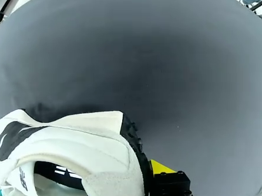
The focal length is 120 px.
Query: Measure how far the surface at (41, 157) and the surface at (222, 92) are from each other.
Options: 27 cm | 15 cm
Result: 27 cm
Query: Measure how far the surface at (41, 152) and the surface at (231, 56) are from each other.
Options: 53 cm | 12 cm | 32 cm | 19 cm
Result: 32 cm
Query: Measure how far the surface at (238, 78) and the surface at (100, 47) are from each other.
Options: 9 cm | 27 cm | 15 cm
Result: 27 cm
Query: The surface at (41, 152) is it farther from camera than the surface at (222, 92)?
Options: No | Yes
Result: No
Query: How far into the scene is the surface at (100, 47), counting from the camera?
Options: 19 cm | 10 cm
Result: 19 cm
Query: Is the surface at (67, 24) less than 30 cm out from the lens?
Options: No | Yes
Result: Yes
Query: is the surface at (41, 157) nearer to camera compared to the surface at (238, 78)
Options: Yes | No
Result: Yes
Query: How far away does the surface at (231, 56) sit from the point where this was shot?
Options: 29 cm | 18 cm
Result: 18 cm
